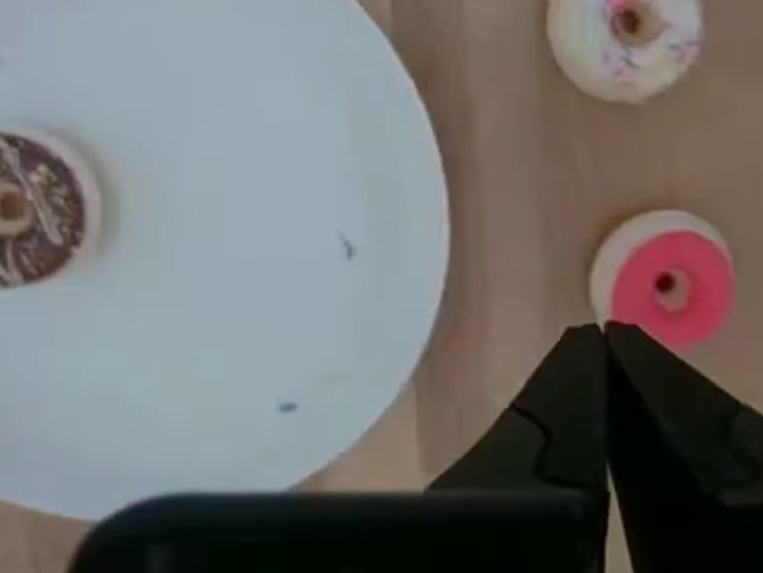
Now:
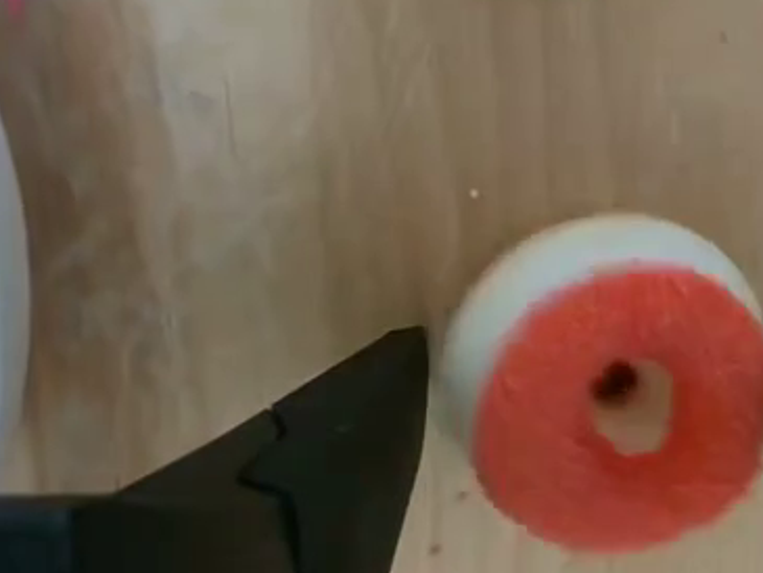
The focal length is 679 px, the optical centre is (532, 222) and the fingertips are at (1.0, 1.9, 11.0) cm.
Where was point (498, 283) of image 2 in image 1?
[616, 240]
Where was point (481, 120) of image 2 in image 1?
[608, 167]
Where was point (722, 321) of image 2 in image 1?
[709, 256]
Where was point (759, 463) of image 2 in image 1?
[726, 315]
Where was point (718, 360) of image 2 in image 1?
[708, 273]
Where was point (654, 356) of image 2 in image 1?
[681, 271]
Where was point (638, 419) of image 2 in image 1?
[674, 297]
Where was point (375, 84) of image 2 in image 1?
[565, 154]
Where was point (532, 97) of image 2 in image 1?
[629, 155]
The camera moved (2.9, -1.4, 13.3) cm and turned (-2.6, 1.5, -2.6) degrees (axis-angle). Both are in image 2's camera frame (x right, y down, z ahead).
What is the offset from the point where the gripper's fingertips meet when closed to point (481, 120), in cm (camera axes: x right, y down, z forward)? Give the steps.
Match in image 1: (608, 167)
Lens distortion: small
Corrected for the turn = (608, 167) rotated by (2.6, -1.5, 2.6) degrees = (593, 139)
Disparity in x = 593 - 481 = 112 px
Pixels from centre = 593 - 532 = 61 px
Depth = (focal length * move right - pixels from centre * move ahead) / disparity = (679 * 2.9 - 61 * 13.3) / 112 = (1969.1 - 811.3) / 112 = 1157.8 / 112 = 10.3 cm
Right of the camera = (x - centre x) * depth / focal length = (481 - 532) * 10.3 / 679 = -0.8 cm
Down from the camera = (y - centre y) * depth / focal length = (120 - 222) * 10.3 / 679 = -1.5 cm
Offset = (right, down, depth) - fingertips = (-0.8, -1.5, 10.3) - (1.0, 1.9, 11.0) = (-1.8, -3.4, -0.7) cm
Would closing now pinch that exact spot? no
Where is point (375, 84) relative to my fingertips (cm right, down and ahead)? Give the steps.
Match in image 1: (565, 154)
Lens distortion: small
Corrected for the turn = (565, 154) rotated by (2.6, -1.5, 2.6) degrees = (551, 124)
Disparity in x = 551 - 375 = 176 px
Pixels from centre = 551 - 532 = 19 px
Depth = (focal length * move right - pixels from centre * move ahead) / disparity = (679 * 2.9 - 19 * 13.3) / 176 = (1969.1 - 252.7) / 176 = 1716.4 / 176 = 9.8 cm
Right of the camera = (x - centre x) * depth / focal length = (375 - 532) * 9.8 / 679 = -2.3 cm
Down from the camera = (y - centre y) * depth / focal length = (84 - 222) * 9.8 / 679 = -2.0 cm
Offset = (right, down, depth) - fingertips = (-2.3, -2.0, 9.8) - (1.0, 1.9, 11.0) = (-3.3, -3.9, -1.2) cm
Would closing now pinch that exact spot? no
